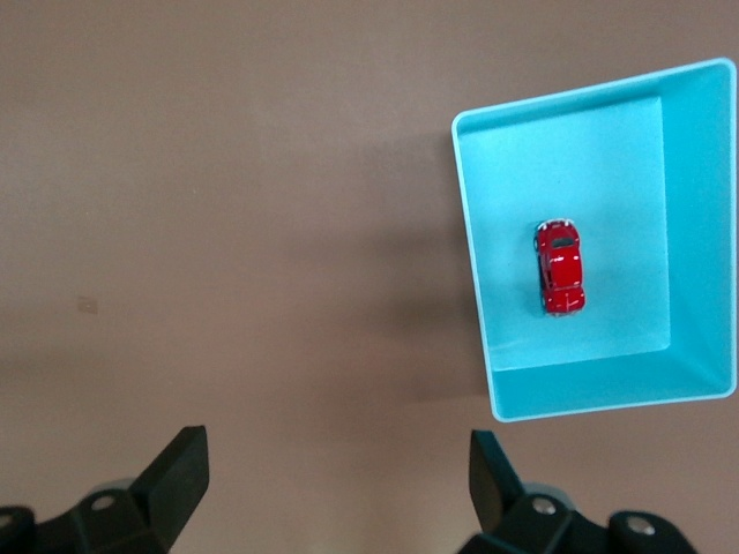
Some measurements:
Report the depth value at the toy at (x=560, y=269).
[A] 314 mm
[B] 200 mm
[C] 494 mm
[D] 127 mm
C

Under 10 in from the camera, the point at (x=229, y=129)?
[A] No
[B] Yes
A

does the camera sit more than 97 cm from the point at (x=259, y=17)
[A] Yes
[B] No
B

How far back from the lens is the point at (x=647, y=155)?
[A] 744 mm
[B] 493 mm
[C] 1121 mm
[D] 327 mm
B

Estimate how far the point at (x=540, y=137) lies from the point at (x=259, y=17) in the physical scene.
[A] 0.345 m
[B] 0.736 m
A

